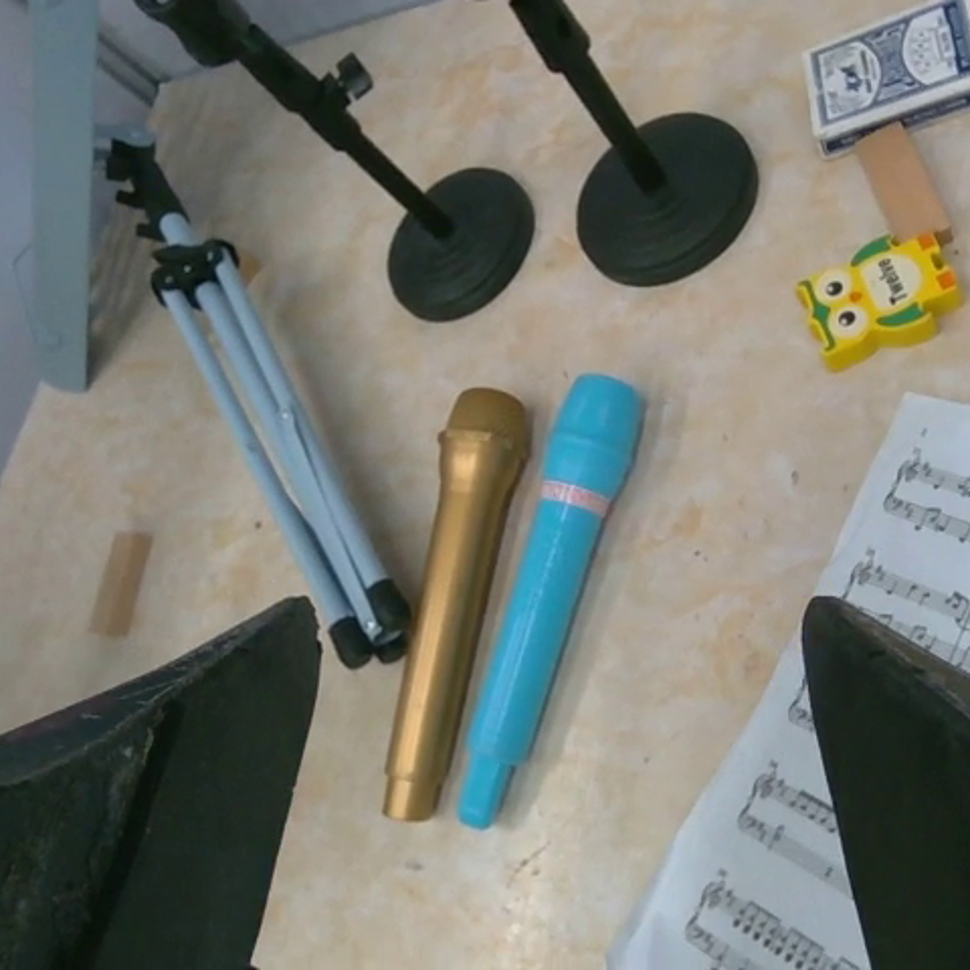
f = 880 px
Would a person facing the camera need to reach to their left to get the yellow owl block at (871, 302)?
Yes

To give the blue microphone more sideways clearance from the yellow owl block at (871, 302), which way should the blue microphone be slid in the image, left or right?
Left

